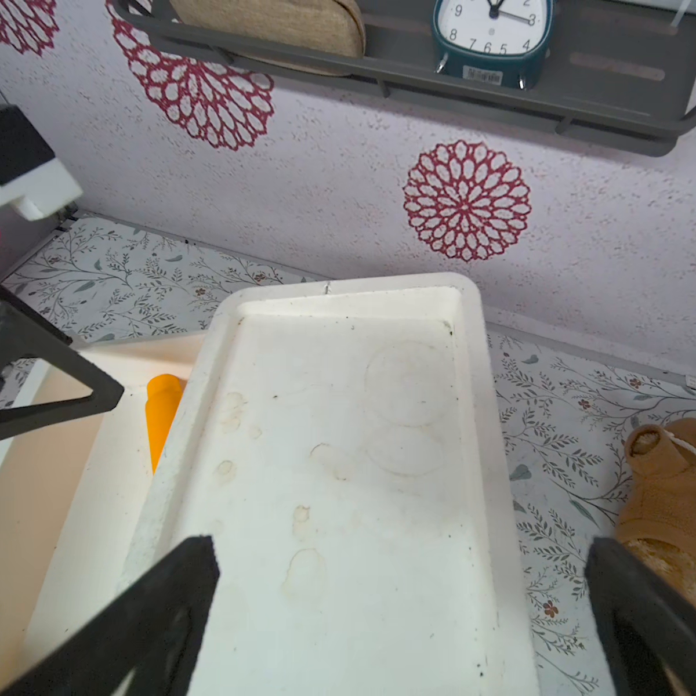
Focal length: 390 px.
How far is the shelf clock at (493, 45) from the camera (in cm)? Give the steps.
True size ≈ 8.0 cm
Edges: (435, 45), (548, 45)
Size in pixels = 548 - 435 = 113 px
Distance = focal length * true size / size in pixels = 390 * 8.0 / 113 = 27.6 cm
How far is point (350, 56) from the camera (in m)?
0.308
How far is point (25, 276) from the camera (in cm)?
62.7
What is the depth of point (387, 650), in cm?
19.0
